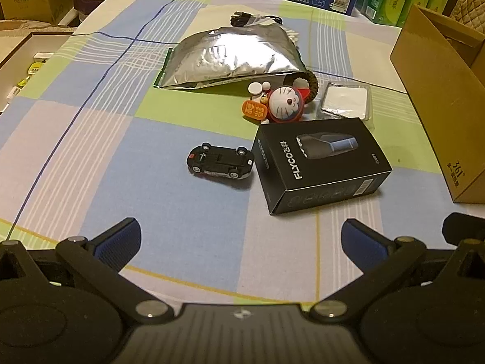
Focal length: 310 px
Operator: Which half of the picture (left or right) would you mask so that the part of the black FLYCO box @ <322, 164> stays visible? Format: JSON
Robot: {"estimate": "left"}
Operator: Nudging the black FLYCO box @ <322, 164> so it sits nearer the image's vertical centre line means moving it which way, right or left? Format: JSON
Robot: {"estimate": "left"}
